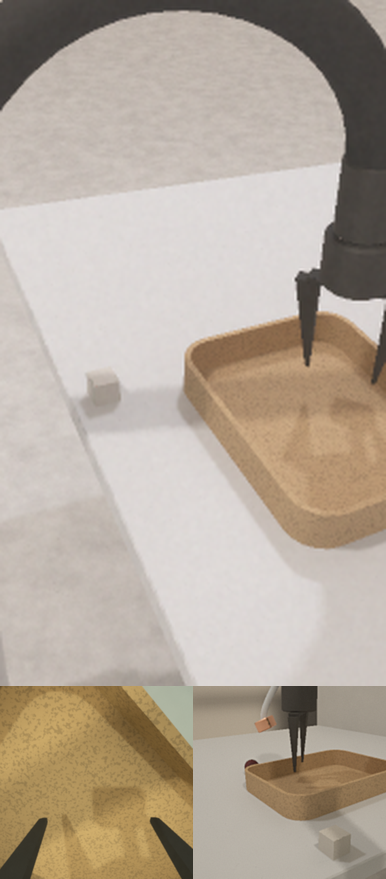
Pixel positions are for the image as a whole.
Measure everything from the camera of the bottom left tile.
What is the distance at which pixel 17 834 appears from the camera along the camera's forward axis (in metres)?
0.147

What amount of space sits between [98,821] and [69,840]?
3.8cm

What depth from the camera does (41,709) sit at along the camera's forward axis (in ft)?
0.348

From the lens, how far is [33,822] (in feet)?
0.470

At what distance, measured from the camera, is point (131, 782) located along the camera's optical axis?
136 mm

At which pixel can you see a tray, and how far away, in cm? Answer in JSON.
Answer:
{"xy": [67, 780], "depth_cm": 12.9}

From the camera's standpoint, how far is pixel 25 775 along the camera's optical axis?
0.124 metres

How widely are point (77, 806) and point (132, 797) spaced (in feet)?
0.173

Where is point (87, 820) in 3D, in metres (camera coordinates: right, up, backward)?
(-0.009, -0.038, -0.148)

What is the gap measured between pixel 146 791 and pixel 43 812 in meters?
0.100

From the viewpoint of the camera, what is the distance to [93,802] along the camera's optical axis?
14.1 cm

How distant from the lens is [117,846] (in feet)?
0.542

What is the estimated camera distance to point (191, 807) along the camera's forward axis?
0.153 meters

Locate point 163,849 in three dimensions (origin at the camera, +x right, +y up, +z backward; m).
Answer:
(0.075, -0.075, -0.172)
